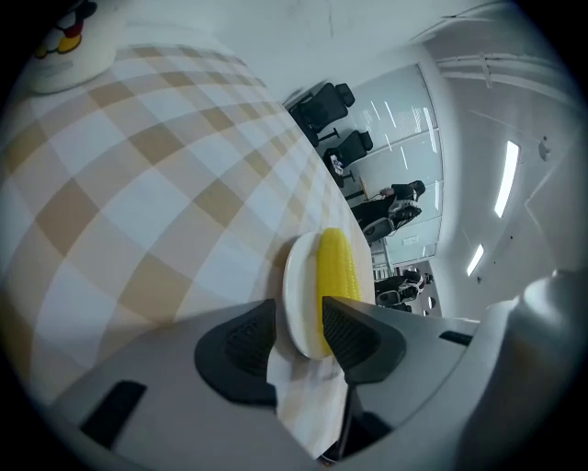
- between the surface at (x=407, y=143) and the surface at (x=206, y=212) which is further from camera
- the surface at (x=407, y=143)
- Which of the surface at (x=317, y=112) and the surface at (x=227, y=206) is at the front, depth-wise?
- the surface at (x=227, y=206)
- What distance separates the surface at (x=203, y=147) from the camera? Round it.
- about 9 centimetres
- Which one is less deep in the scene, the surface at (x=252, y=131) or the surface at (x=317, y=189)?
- the surface at (x=252, y=131)
